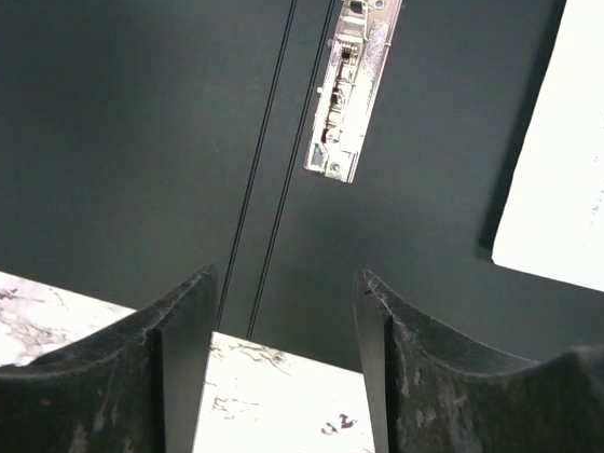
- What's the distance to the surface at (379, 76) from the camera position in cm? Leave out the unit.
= 21.9
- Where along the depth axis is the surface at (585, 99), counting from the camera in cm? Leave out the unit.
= 21.9
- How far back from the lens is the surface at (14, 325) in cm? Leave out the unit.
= 26.0
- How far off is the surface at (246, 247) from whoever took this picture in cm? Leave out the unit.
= 23.3
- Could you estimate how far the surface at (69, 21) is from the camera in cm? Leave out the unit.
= 23.4
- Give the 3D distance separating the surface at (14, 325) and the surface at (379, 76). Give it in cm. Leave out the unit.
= 26.3
